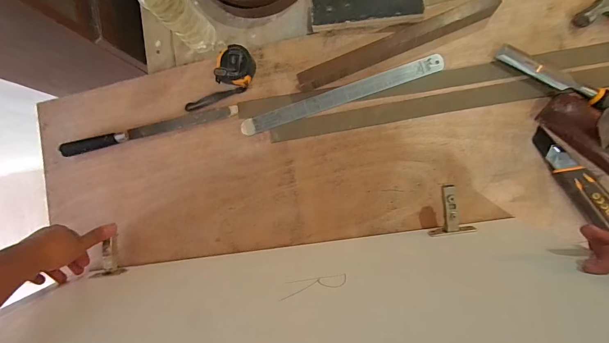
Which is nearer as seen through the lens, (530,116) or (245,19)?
(530,116)

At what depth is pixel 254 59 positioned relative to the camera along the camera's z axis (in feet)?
1.752

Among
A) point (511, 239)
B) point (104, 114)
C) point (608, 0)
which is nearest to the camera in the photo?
point (511, 239)

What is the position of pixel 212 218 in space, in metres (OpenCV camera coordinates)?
(-0.155, 0.078, 0.523)

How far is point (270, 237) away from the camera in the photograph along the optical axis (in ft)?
1.691

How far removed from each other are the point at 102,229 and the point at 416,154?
0.522 m

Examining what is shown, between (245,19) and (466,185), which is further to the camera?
(245,19)

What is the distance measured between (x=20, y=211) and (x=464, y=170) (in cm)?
180.3

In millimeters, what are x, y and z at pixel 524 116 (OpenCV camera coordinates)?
(333, -83, 471)

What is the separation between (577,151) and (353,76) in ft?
1.110

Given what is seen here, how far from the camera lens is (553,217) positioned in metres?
0.455

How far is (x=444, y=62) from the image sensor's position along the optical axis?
19.15 inches

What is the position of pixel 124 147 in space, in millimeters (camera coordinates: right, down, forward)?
(-318, -42, 551)

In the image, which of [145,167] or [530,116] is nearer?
[530,116]

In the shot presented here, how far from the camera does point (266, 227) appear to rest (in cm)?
51.7

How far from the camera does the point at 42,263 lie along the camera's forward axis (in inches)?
16.44

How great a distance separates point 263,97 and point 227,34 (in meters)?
0.137

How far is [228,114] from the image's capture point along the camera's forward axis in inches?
20.78

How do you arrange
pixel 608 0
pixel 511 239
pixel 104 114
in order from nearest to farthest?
pixel 511 239 < pixel 608 0 < pixel 104 114

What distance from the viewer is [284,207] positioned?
51.3 centimetres

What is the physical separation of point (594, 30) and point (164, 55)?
696 millimetres

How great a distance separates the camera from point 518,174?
46.3 centimetres

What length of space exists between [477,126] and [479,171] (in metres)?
0.069
